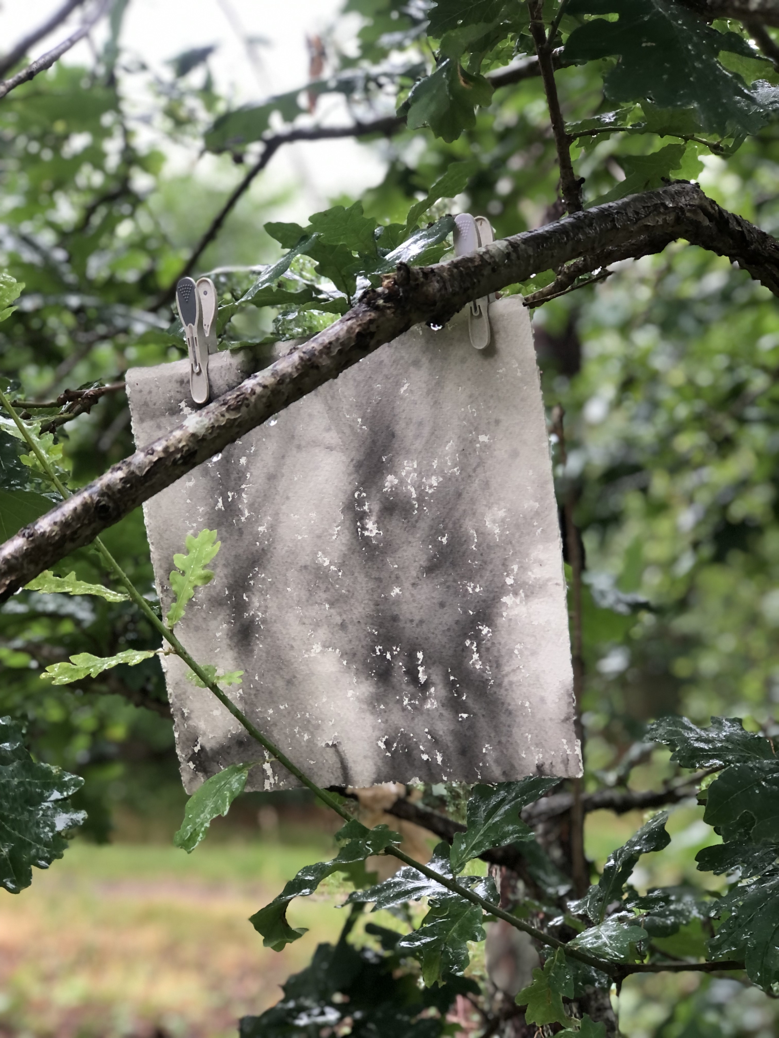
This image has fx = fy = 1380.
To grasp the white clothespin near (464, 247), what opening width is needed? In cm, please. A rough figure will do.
2 centimetres
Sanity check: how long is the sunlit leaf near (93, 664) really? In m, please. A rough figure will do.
0.06 metres
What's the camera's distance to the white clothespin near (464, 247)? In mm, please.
720 millimetres
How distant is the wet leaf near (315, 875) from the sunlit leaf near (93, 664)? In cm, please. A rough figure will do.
16 centimetres
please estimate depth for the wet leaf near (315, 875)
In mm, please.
708 millimetres
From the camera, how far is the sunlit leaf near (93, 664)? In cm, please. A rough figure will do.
71 centimetres
